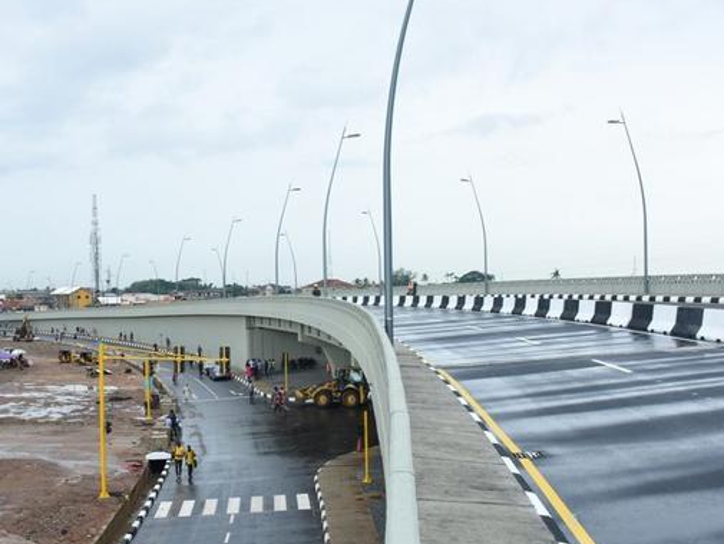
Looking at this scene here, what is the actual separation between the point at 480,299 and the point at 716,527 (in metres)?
39.6

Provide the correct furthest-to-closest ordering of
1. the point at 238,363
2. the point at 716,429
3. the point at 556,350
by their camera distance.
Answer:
the point at 238,363
the point at 556,350
the point at 716,429

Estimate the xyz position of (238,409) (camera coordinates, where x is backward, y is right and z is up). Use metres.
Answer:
(-47.34, -7.13, -7.96)

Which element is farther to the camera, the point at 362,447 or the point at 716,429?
the point at 362,447

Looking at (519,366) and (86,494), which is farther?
(86,494)

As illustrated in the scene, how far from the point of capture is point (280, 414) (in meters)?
43.7

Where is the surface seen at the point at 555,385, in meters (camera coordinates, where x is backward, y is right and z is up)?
(-16.42, 3.78, -2.22)

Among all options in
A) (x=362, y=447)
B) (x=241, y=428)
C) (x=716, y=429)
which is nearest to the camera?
(x=716, y=429)

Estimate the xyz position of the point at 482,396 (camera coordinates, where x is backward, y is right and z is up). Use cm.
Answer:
(-1504, 216, -225)

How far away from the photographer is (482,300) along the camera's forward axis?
47281mm

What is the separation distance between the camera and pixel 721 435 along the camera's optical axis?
11.8 meters

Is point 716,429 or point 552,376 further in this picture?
point 552,376

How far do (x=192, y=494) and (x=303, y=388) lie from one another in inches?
984

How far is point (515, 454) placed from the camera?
426 inches

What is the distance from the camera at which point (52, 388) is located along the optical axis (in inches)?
2309

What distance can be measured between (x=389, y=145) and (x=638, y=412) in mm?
7651

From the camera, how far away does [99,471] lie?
100 feet

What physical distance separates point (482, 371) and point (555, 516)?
10.1 metres

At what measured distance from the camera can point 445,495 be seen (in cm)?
874

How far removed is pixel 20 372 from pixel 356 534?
184 feet

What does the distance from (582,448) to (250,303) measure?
4830 cm

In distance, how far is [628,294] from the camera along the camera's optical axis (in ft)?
179

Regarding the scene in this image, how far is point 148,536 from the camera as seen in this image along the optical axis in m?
22.4
